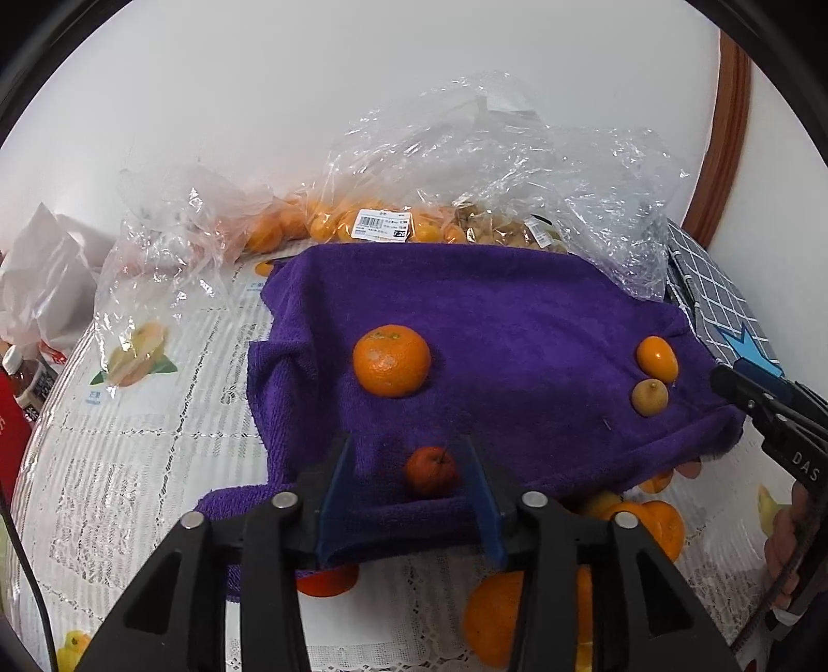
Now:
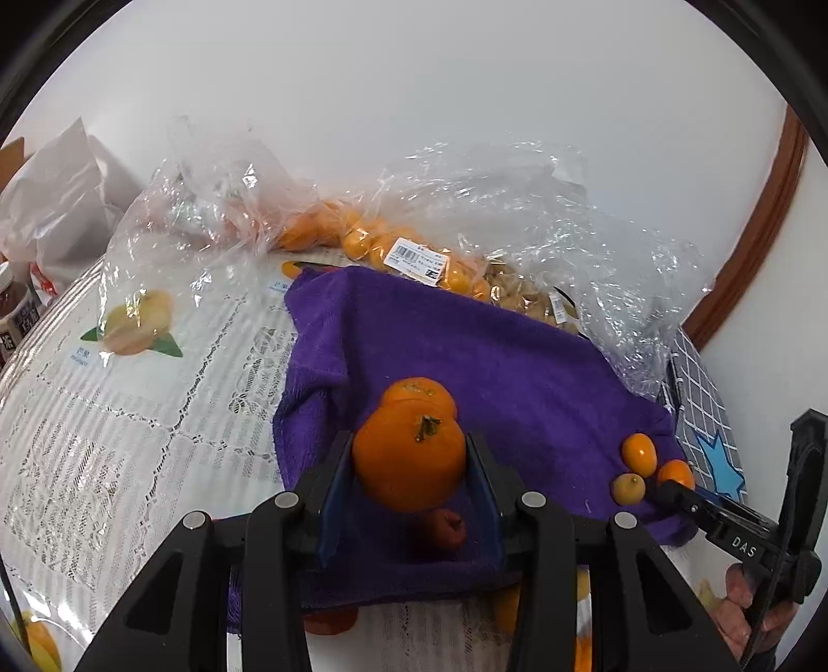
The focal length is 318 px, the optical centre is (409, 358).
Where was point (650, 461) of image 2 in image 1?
[670, 364]
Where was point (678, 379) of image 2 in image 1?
[686, 276]
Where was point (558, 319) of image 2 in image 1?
[541, 244]
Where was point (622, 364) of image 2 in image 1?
[619, 271]
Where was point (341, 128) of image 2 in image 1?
[279, 129]
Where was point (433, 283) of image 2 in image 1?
[402, 241]
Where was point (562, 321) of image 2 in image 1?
[546, 245]
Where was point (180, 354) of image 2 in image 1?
[175, 369]
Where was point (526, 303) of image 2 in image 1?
[502, 235]
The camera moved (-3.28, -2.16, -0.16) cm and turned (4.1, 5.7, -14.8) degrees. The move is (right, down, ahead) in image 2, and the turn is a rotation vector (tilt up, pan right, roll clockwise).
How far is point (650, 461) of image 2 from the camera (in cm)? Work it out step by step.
In image 1: (670, 364)
Lens distortion: too large to triangulate
Depth ≈ 20.6 cm
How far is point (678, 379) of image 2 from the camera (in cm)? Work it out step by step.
In image 1: (686, 276)
Lens distortion: too large to triangulate
Depth ≈ 30.9 cm
